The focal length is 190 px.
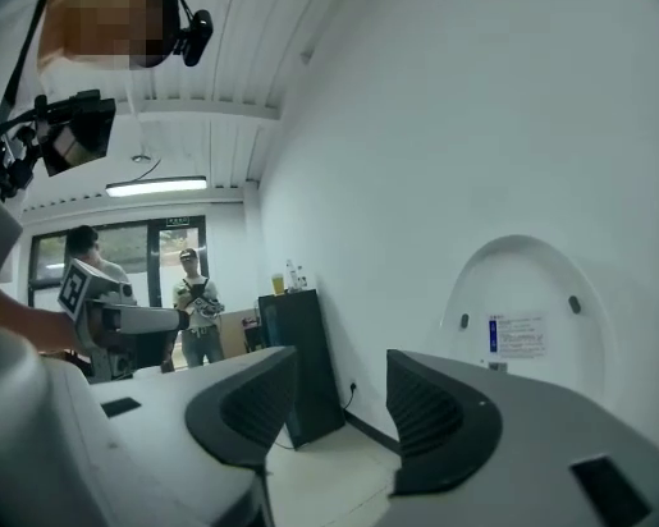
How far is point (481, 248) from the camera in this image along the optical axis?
1.328 feet

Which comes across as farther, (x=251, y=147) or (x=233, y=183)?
(x=233, y=183)

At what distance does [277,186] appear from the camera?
1968mm

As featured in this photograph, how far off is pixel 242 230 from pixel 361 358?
2.64m

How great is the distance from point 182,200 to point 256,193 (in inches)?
46.17

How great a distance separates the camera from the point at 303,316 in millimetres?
1254

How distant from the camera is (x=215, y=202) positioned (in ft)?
9.16

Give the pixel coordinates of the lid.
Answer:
(524,303)

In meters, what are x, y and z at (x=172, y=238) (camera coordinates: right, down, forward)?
(-2.430, -0.359, 2.522)

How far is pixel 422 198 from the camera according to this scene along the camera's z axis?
604mm

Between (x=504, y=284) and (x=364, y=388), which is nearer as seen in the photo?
(x=504, y=284)

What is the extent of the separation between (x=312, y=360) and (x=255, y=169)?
2.62 m

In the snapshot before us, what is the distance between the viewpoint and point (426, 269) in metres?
0.63

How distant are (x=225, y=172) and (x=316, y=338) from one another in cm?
258.7

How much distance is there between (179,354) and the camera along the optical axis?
7.493 feet

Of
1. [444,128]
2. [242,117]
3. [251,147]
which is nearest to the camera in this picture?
[444,128]

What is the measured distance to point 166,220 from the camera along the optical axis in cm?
250.0

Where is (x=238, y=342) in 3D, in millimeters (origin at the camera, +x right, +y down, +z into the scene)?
(-1171, 1017, 2297)
